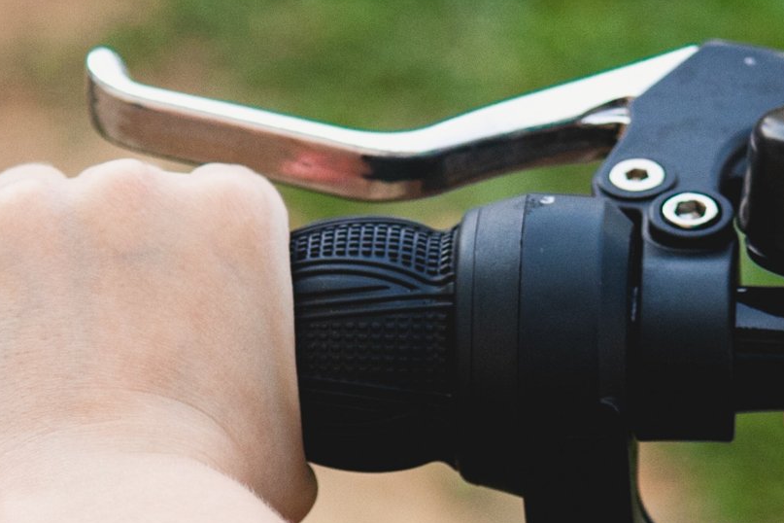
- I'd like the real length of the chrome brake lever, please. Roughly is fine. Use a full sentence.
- The longest side of the chrome brake lever is approximately 3 inches.
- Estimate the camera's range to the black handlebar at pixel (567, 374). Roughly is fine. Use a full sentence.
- Along the camera's viewing axis, the black handlebar at pixel (567, 374) is 18 inches out.
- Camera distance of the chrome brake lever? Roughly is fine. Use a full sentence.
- The camera's distance to the chrome brake lever comes out to 20 inches.
